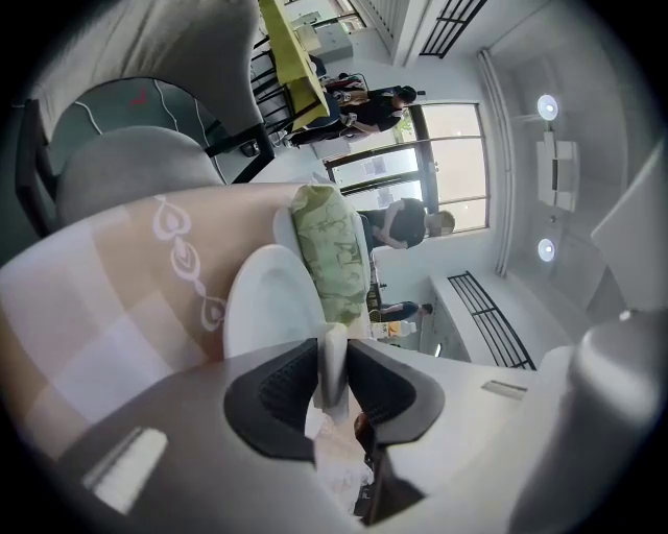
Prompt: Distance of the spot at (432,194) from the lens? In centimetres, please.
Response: Roughly 327 cm from the viewpoint.

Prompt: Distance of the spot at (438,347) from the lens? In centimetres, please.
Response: Roughly 347 cm from the viewpoint.

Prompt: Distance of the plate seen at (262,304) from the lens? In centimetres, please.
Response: Roughly 9 cm from the viewpoint.

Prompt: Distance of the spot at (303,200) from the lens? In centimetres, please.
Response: Roughly 15 cm from the viewpoint.

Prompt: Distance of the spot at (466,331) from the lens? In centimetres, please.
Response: Roughly 245 cm from the viewpoint.

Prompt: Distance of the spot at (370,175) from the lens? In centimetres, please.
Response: Roughly 347 cm from the viewpoint.

